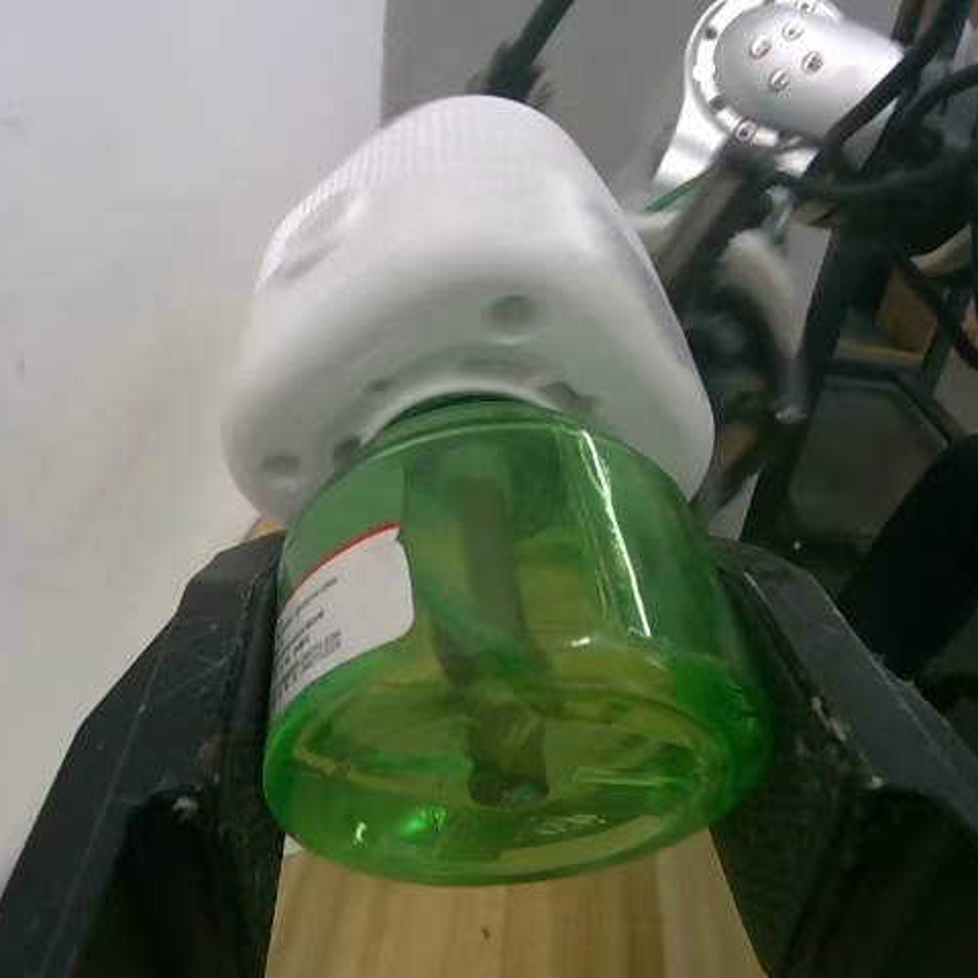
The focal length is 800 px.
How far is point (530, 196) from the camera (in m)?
0.09
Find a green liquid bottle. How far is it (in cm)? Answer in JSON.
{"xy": [518, 691], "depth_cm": 6.0}
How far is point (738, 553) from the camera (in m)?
0.08
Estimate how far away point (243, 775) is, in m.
0.06
